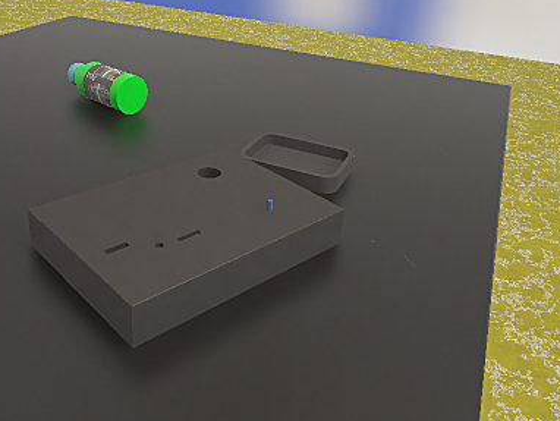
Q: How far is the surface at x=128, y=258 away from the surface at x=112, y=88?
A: 37 centimeters
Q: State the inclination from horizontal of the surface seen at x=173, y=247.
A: 2°
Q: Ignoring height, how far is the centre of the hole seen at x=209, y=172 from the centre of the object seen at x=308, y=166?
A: 13 centimeters
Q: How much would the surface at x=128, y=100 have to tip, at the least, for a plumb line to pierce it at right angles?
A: 90°
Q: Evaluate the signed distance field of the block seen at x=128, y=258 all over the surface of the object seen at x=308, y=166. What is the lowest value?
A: 2 centimeters
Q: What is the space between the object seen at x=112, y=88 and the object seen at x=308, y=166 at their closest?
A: 18 centimeters
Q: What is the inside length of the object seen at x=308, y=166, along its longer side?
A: 10 centimeters
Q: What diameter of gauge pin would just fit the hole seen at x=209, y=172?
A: 2 centimeters
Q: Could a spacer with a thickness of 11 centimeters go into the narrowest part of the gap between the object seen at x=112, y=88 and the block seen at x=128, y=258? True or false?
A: true
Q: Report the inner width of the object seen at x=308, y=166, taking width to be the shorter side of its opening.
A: 7 centimeters
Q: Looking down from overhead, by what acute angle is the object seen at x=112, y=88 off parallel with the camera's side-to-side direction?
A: 38°
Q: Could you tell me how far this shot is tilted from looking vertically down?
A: 60°
